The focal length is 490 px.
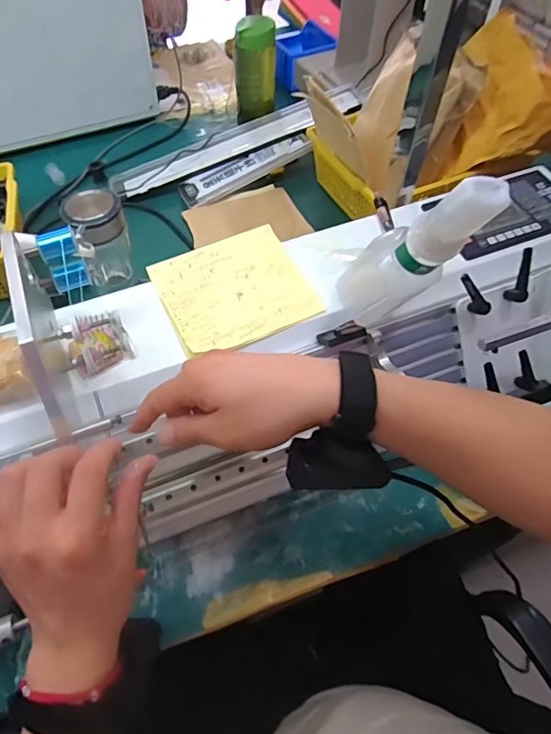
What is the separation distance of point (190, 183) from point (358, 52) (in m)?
0.384

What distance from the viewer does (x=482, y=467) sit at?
1.130ft

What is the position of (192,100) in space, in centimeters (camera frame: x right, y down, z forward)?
(-18.3, -58.3, 103.7)

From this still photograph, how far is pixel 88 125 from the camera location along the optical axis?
0.954 meters

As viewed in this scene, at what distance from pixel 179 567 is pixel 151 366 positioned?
21.1cm

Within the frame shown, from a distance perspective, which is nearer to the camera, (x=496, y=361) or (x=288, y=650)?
(x=496, y=361)

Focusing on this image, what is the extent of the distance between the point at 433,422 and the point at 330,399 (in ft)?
0.221

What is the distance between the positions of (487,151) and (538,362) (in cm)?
32.7

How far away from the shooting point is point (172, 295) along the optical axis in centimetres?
52.1

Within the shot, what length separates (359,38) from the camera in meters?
0.854

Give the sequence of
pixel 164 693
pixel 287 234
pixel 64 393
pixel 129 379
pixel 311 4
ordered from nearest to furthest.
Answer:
pixel 64 393 < pixel 129 379 < pixel 164 693 < pixel 287 234 < pixel 311 4

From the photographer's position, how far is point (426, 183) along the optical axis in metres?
0.762

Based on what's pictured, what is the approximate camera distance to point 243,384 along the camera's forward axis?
34.3 cm

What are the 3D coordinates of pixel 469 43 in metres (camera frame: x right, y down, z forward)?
(0.287, -0.486, 0.744)

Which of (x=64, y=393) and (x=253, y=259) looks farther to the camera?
(x=253, y=259)

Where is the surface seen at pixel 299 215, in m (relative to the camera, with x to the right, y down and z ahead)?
(0.037, -0.254, 0.818)

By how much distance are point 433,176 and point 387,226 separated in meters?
0.231

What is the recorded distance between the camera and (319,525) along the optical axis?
1.762ft

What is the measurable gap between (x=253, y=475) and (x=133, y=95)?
81.8cm

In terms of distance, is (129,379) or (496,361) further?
(496,361)

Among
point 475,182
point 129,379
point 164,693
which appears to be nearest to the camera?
point 475,182

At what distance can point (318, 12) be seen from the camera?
1.190m

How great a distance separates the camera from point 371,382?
1.110 feet
